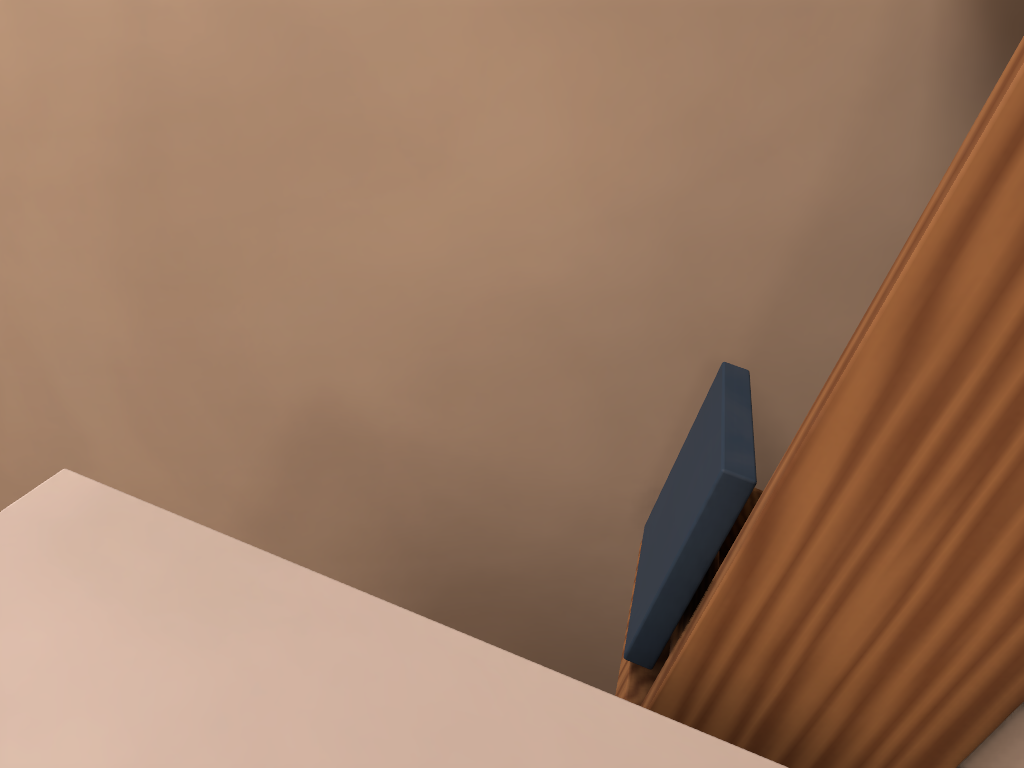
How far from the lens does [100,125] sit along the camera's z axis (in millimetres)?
634

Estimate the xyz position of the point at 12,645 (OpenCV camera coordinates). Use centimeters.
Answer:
(-19.9, 10.4, 28.2)

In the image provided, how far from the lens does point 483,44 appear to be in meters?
0.520

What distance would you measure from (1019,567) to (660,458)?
32.6 cm

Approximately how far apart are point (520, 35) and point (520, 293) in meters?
0.196

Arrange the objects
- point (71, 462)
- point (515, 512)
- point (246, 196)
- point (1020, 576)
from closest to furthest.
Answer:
point (1020, 576) → point (246, 196) → point (515, 512) → point (71, 462)

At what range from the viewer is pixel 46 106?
64.0 centimetres

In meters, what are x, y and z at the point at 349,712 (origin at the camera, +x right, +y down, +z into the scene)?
(-0.068, 0.137, 0.294)

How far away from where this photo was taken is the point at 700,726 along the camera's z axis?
424mm

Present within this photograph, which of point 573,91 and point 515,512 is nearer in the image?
point 573,91

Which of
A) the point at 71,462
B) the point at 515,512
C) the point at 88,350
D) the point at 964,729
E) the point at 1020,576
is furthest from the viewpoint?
the point at 71,462

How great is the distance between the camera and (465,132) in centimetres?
55.2

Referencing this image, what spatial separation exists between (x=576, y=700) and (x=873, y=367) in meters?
0.199

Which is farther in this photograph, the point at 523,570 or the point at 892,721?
the point at 523,570

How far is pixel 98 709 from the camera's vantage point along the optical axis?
27.0 centimetres

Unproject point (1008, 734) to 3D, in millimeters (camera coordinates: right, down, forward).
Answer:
(253, 179, 361)

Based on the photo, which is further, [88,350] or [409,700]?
[88,350]

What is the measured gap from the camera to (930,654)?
35.9cm

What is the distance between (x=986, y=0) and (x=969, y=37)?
21 mm

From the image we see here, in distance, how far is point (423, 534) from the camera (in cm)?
75.3

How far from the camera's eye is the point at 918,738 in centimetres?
38.5

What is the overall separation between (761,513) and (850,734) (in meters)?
0.155

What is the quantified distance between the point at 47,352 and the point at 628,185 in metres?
0.657
